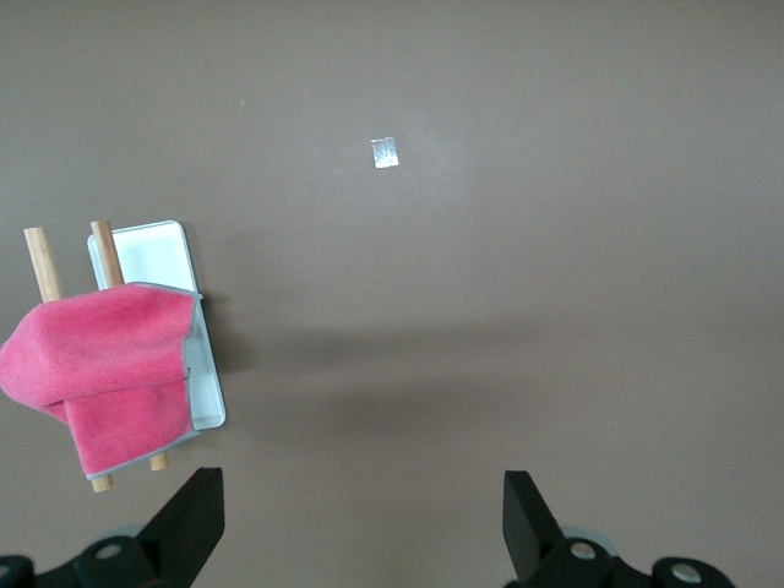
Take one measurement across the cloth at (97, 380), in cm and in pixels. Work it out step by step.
Real size ≈ 16.8 cm
Edges: (95, 477), (100, 291)
Apparent size = √((100 - 95)² + (477 - 291)²) = 186 px
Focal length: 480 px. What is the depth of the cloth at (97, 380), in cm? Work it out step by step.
Distance = focal length × real size / apparent size = 480 × 16.8 / 186 = 43.4 cm
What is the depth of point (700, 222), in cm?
52.1
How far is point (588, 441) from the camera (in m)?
0.557
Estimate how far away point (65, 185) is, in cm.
52.6
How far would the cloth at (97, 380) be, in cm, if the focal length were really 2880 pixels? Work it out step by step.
Distance = focal length × real size / apparent size = 2880 × 16.8 / 186 = 260.1 cm
